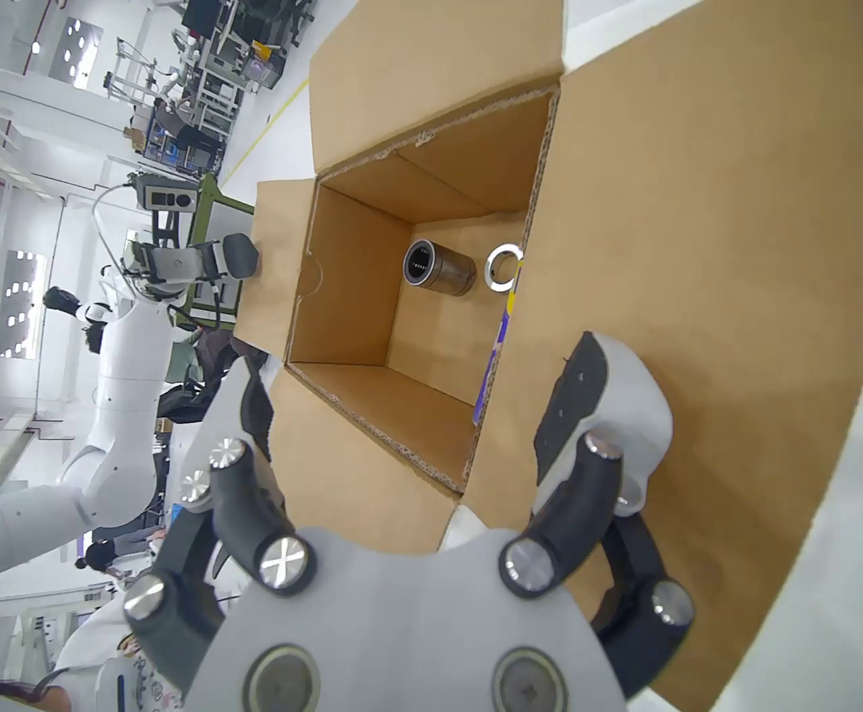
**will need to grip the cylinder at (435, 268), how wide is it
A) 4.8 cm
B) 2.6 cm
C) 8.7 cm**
A

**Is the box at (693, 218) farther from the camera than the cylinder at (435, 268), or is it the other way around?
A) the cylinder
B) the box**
A

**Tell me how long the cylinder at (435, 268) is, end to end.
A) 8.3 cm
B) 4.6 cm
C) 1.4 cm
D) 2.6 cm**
A

